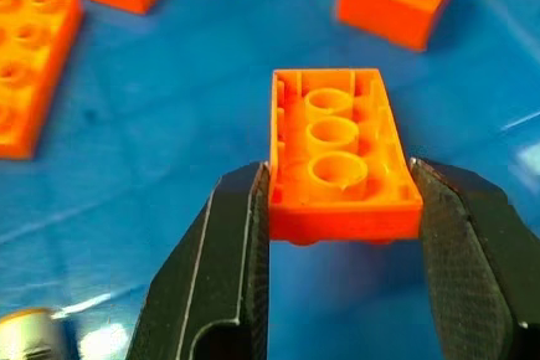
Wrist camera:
> How about the orange brick located at (342,183), does it exceed 10 millimeters across?
Yes
